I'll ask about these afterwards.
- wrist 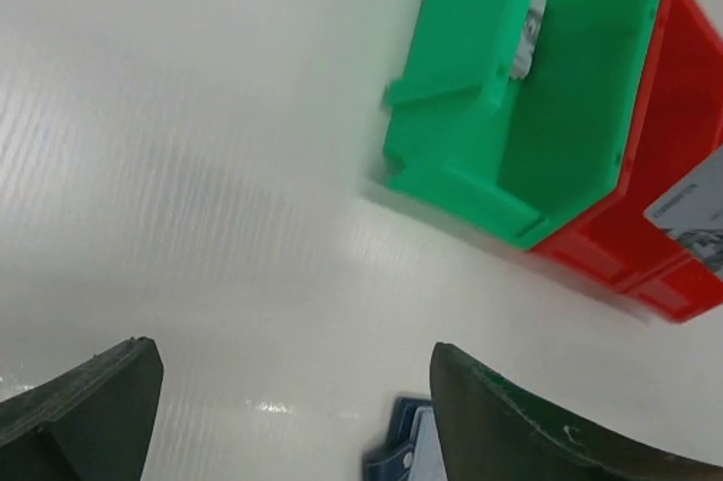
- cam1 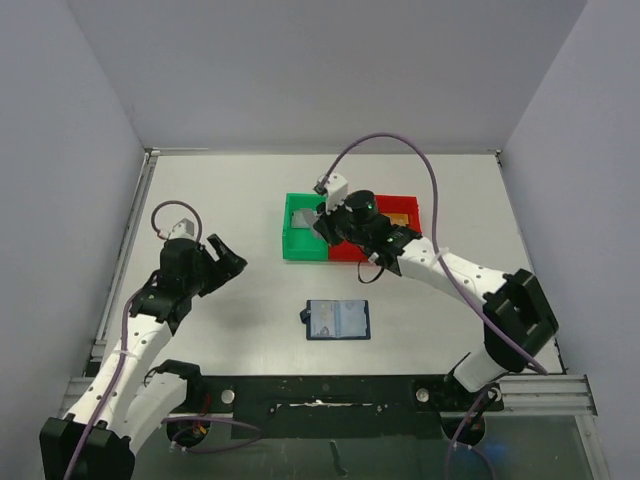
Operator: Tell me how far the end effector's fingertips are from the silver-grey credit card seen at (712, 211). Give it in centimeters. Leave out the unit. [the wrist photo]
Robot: 20.9
